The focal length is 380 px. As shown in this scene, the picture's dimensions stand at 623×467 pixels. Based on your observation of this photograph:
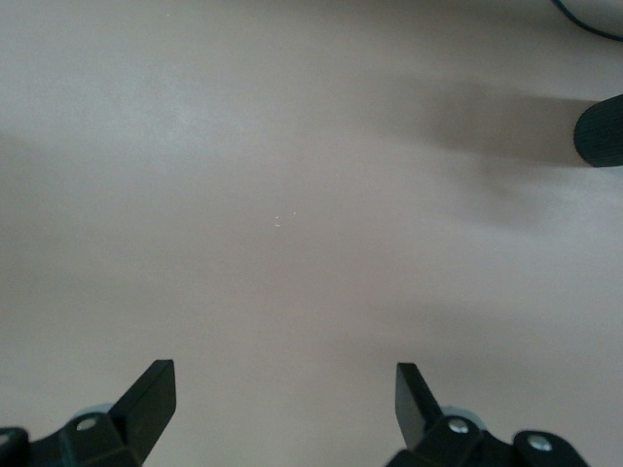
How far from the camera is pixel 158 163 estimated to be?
56.2 centimetres

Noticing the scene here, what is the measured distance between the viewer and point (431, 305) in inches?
22.85

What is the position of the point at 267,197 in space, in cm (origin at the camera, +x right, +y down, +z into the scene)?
(-7.0, -5.7, 56.6)

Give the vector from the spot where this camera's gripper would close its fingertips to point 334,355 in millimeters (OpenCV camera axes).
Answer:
(43, 130, 427)

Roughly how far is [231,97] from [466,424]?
0.541 meters

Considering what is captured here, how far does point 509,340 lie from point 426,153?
0.319 metres

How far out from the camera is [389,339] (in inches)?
23.10

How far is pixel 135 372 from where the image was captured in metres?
0.597

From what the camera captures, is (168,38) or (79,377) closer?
(168,38)

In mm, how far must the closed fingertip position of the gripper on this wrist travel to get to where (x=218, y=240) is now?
434

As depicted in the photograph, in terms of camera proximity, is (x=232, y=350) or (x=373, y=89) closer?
(x=373, y=89)

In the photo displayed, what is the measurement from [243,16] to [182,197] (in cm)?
27.9

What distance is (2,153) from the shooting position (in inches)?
22.16

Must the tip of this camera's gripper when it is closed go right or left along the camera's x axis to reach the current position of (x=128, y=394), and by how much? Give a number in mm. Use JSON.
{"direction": "left", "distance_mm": 51}

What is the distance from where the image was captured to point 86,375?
1.963 ft

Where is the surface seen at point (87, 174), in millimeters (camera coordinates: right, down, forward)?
(-343, -91, 565)

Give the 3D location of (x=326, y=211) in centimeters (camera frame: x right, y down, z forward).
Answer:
(1.9, -3.5, 56.7)

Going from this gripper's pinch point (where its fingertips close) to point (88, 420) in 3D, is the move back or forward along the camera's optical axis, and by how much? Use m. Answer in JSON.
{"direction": "back", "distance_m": 0.049}

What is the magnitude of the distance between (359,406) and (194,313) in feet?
0.986

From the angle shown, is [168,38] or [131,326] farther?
[131,326]

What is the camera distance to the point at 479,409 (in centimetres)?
59.7

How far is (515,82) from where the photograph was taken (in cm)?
54.5

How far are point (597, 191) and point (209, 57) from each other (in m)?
0.608

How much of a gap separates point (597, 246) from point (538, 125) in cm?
20.7

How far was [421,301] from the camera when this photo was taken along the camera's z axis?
0.580 meters
